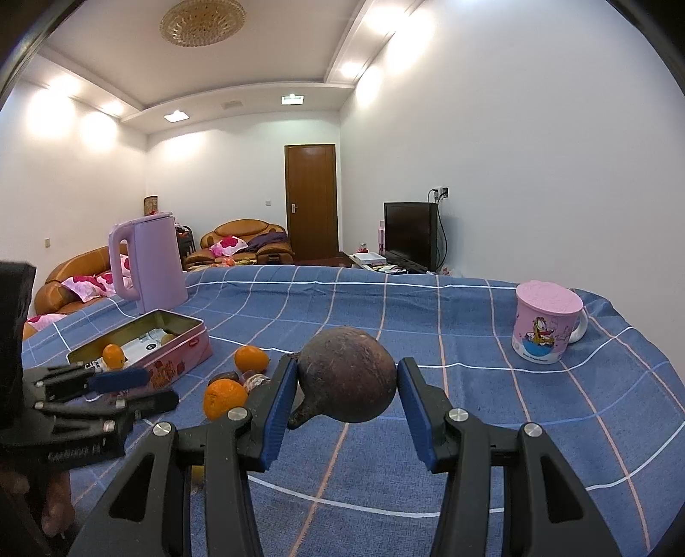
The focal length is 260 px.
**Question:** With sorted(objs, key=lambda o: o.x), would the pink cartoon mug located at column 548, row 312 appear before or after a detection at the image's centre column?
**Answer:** after

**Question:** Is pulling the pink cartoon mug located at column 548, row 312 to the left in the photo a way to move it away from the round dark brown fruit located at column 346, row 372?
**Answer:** no

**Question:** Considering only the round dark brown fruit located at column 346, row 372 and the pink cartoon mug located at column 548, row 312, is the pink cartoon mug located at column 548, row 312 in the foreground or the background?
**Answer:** the background

